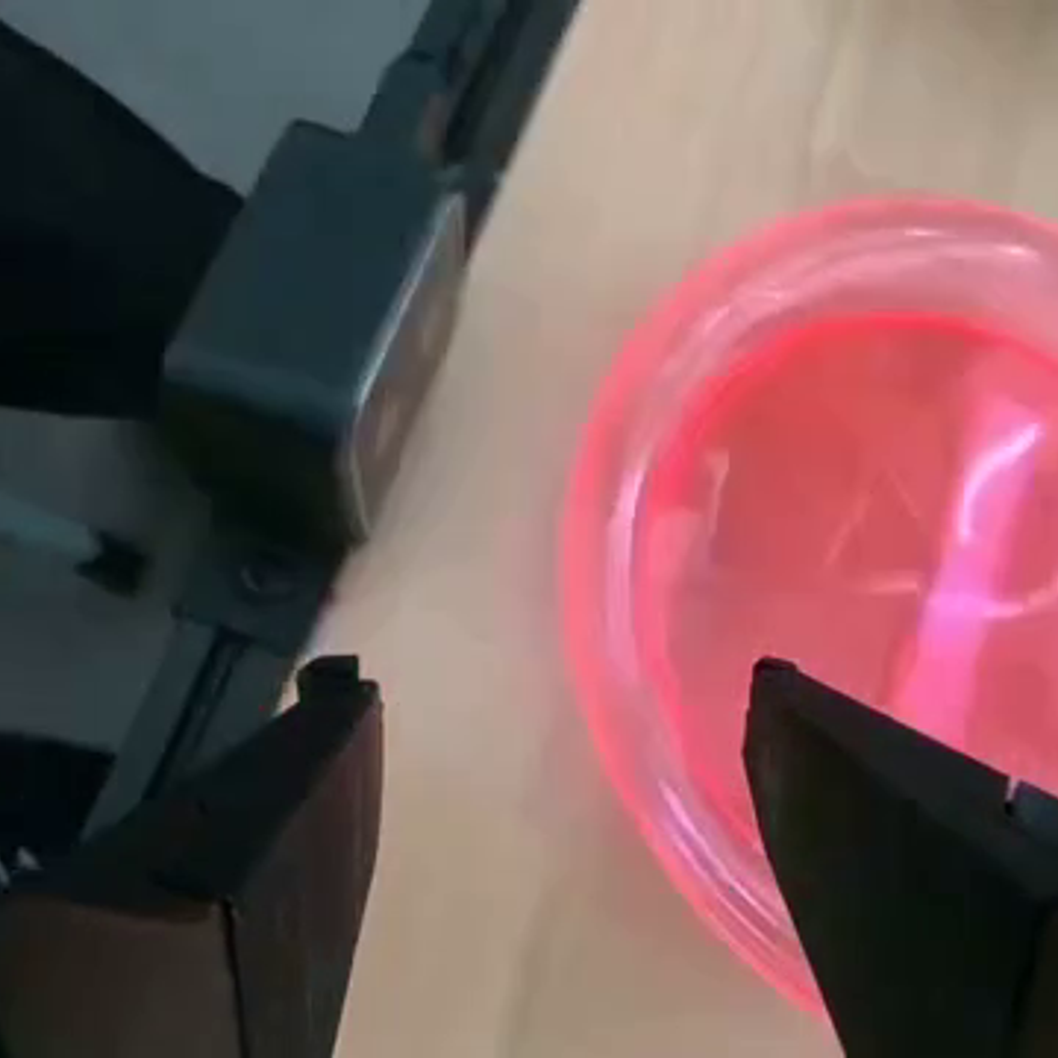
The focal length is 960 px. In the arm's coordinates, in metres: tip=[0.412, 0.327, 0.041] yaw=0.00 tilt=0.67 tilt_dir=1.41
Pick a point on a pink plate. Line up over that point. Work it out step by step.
Pink plate: at (994, 589)
Where the gripper would land: (513, 740)
Gap right in the picture ≈ 0.092 m
Gap up in the picture ≈ 0.030 m
Picture right, in the arm's axes = (cos(yaw), sin(yaw)) = (cos(0.00), sin(0.00)) = (1.000, 0.000)
Picture up, in the arm's axes = (-sin(yaw), cos(yaw)) = (0.000, 1.000)
Move = gap right × picture right + gap up × picture up = 0.092 × (1.000, 0.000) + 0.030 × (0.000, 1.000) = (0.092, 0.030) m
Target = tip + move = (0.412, 0.327) + (0.092, 0.030) = (0.504, 0.357) m
Length of the move = √(0.092² + 0.030²) = 0.097 m
Already lined up (within 0.02 m)? 0.097 ≥ 0.02, so no
